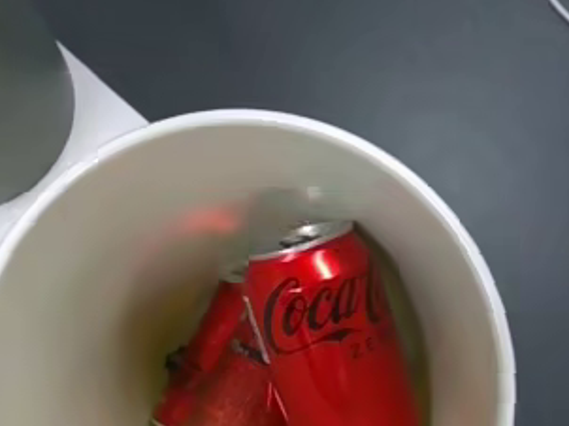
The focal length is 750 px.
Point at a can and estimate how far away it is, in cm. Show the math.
Location: (326, 327)
Endpoints: (272, 377), (397, 335)
Size in the image = sqrt((397 - 272)^2 + (377 - 335)^2) = 132 px
True size ≈ 6.2 cm
Depth = focal length * true size / size in the image = 750 * 6.2 / 132 = 35.2 cm
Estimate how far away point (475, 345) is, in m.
0.295
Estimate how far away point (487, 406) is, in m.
0.281
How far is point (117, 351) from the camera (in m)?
0.417
